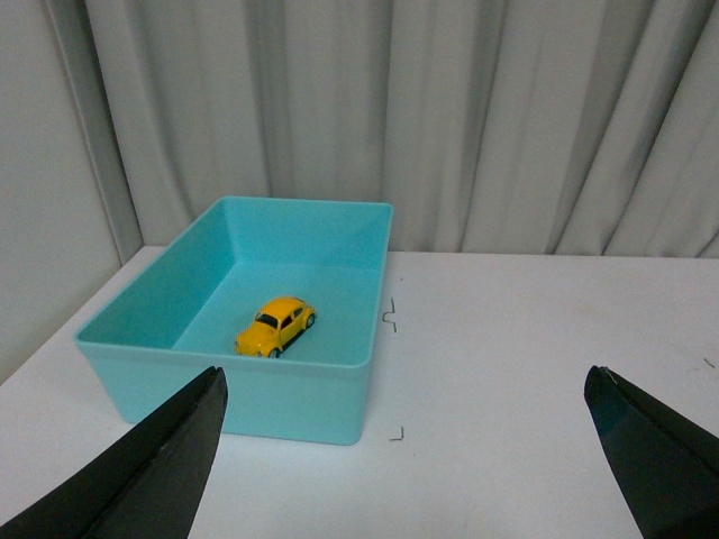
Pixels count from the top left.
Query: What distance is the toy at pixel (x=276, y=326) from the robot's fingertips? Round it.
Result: 36cm
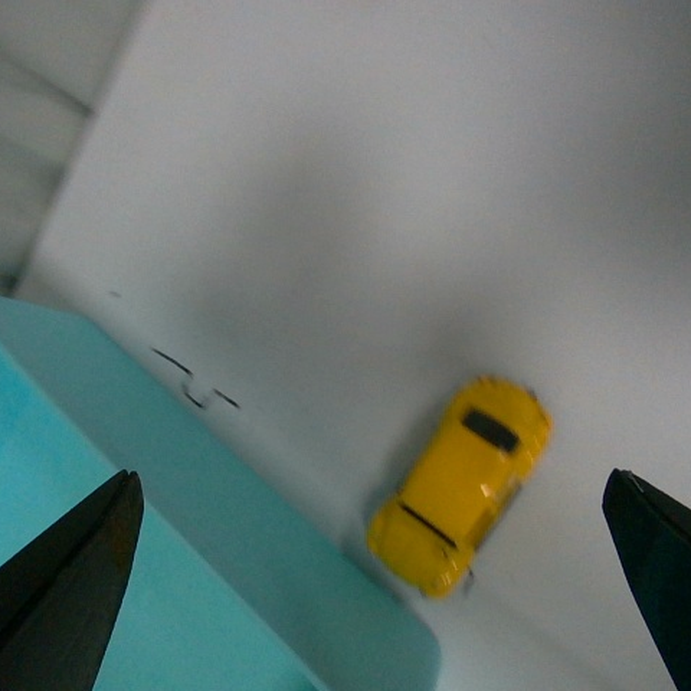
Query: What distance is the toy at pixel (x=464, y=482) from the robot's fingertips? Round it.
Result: 15cm
